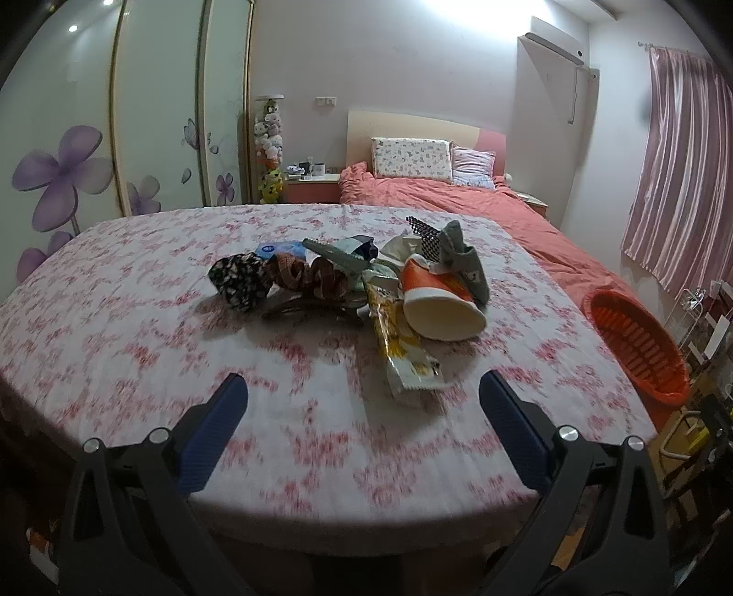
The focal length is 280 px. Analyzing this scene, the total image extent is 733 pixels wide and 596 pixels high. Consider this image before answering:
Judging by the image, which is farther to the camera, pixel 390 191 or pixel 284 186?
pixel 284 186

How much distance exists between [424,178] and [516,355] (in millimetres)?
2103

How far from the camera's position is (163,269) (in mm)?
342

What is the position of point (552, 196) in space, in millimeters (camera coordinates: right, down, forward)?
(2076, -1135, 2454)

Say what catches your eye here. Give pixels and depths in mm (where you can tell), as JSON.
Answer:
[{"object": "grey shoe", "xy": [463, 261], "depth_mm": 275}, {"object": "grey clip", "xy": [334, 256], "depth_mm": 267}, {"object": "orange basket", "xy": [637, 348]}, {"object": "pink flowered cloth", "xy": [137, 321], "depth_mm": 251}, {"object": "black flowered scrunchie", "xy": [238, 279], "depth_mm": 270}, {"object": "yellow snack wrapper", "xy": [403, 353], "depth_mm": 223}]

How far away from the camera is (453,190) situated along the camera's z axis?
192.2cm

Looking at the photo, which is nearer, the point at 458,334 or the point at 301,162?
the point at 458,334

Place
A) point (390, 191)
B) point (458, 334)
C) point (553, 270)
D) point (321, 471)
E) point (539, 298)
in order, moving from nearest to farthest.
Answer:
point (321, 471)
point (458, 334)
point (539, 298)
point (553, 270)
point (390, 191)

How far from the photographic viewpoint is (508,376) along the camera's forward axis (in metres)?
0.236

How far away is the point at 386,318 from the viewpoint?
0.799 ft

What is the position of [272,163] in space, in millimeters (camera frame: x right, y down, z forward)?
(-754, -1117, 2051)

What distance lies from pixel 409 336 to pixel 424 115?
246.1 centimetres

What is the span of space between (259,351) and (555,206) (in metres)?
3.385

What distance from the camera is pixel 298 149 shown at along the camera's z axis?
2.145 meters

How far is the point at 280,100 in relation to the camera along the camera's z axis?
1870 millimetres

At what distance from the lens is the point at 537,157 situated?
7.283 ft

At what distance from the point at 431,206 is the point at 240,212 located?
4.084ft

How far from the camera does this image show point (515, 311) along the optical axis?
0.319m
